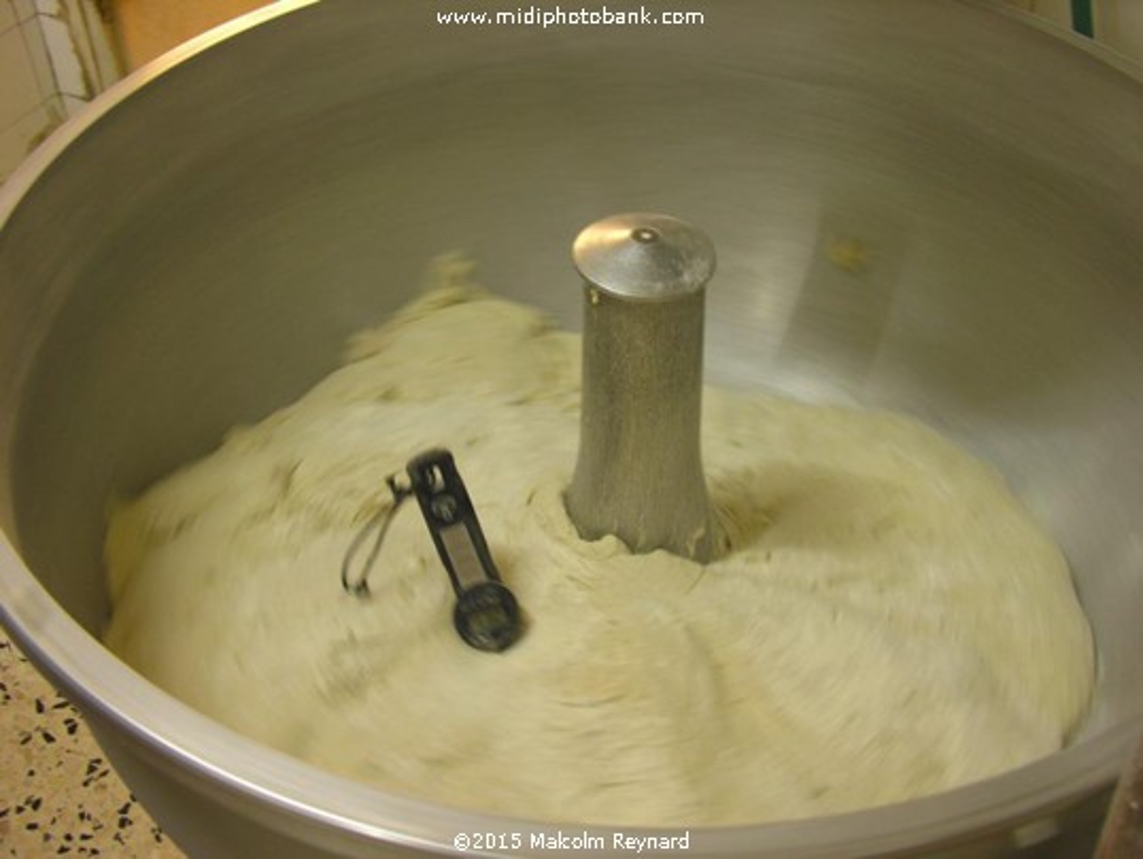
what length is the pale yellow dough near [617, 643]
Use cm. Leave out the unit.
59.3

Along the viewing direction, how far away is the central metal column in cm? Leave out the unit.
111.3

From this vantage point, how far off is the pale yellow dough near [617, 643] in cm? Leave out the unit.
111.2

